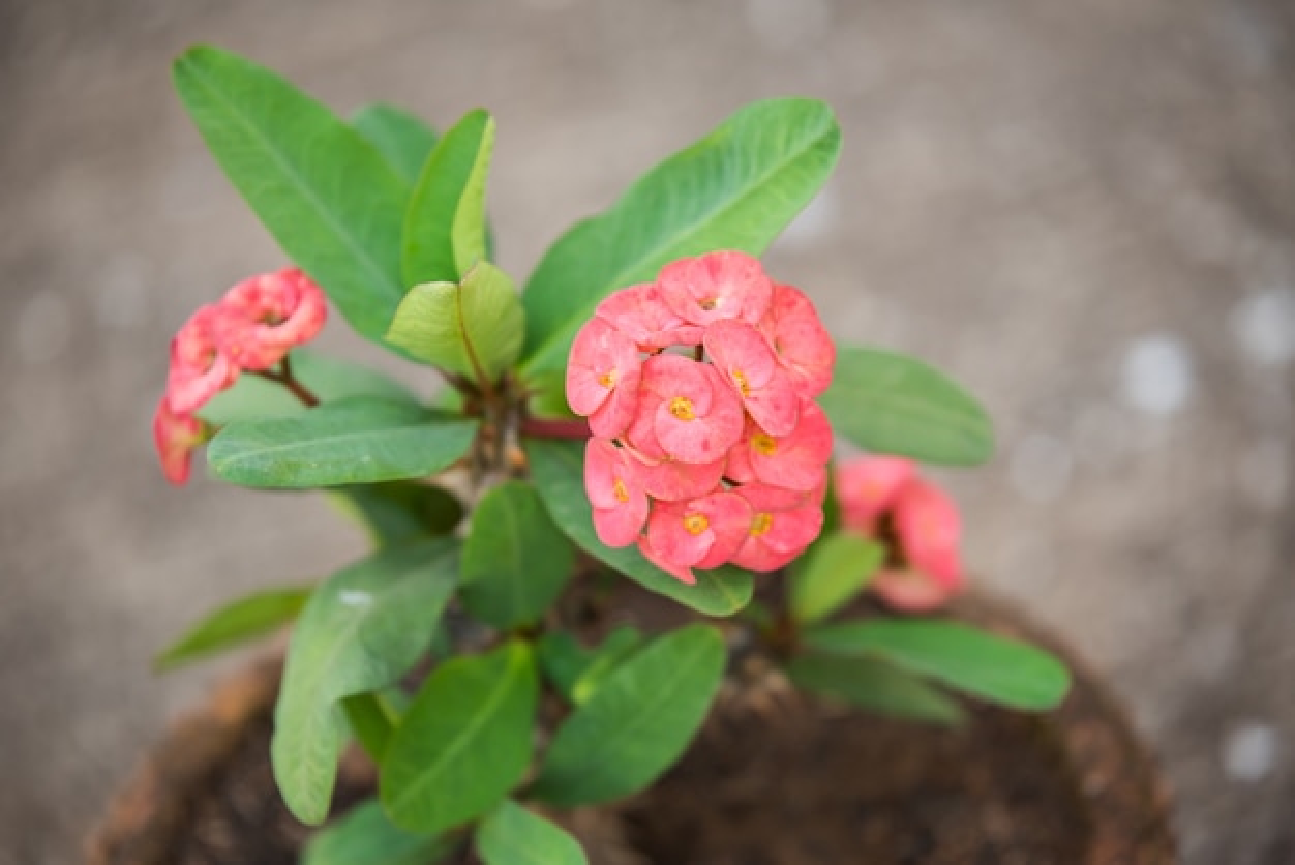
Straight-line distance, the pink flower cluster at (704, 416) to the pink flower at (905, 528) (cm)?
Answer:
The distance is about 14.8 centimetres.
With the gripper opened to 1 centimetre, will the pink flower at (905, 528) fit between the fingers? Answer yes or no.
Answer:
No.
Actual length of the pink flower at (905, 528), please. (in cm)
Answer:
Looks like 3.9 centimetres.
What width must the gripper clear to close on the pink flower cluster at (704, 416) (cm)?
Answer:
5.4 centimetres or so.
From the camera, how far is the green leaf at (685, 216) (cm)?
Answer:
Estimated at 40.9 centimetres.
